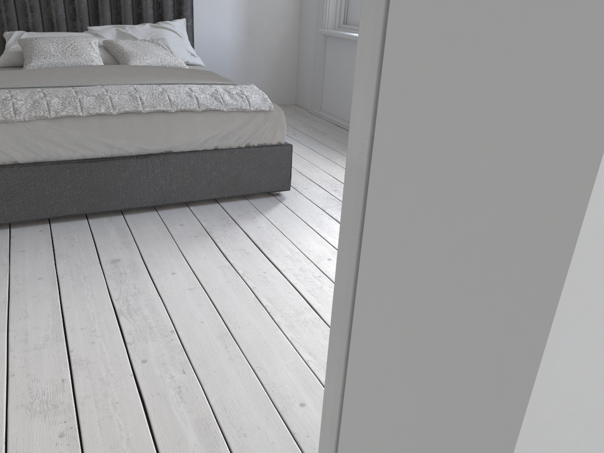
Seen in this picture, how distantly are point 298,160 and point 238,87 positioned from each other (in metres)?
0.92

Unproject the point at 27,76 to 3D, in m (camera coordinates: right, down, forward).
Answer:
(-1.58, -0.85, 3.01)

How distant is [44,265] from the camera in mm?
2215

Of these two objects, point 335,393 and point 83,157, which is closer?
point 335,393

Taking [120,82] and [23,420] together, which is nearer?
[23,420]

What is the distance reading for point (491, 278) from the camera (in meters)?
0.39

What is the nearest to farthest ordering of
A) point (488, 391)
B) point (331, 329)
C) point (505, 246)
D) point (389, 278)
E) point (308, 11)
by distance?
point (505, 246) → point (488, 391) → point (389, 278) → point (331, 329) → point (308, 11)

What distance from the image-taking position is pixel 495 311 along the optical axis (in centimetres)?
39

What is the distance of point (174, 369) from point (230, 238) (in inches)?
38.6

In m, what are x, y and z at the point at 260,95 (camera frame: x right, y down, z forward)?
(-0.23, -0.72, 2.92)

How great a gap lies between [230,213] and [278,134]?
1.74 feet

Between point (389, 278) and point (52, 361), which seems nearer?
point (389, 278)

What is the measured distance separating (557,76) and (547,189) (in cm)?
7

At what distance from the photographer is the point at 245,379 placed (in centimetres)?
164

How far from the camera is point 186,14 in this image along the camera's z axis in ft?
14.4

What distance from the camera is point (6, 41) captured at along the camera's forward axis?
3830mm

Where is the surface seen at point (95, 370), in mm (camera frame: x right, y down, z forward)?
(-645, 457, 1637)

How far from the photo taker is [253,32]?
17.1 feet

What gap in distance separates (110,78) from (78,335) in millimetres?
1899

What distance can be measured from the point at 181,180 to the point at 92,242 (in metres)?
0.58

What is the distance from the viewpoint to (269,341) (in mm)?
1821

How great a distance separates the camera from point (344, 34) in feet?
14.8

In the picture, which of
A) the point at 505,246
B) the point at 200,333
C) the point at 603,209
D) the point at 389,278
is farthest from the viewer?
the point at 200,333
